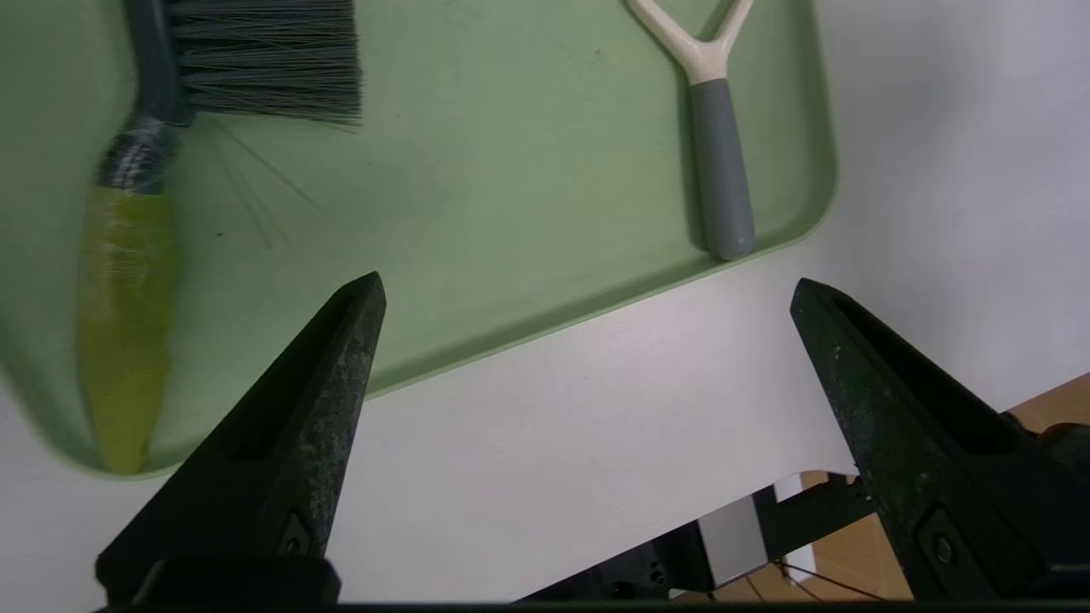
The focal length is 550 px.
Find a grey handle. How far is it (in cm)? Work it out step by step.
Position in the image: (720, 167)
Edge pixels: (706, 81), (734, 259)
Span in the image = sqrt((734 - 706)**2 + (259 - 81)**2) = 180 px
True span ~ 8.5 cm
Depth = focal length * true span / span in the image = 550 * 8.5 / 180 = 26.0 cm
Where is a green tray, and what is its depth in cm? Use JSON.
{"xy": [501, 192], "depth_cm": 25.5}
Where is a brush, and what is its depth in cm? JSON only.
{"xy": [236, 56], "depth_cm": 18.8}
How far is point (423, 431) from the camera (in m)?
0.266
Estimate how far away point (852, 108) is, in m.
0.296
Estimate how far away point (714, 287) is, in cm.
29.3
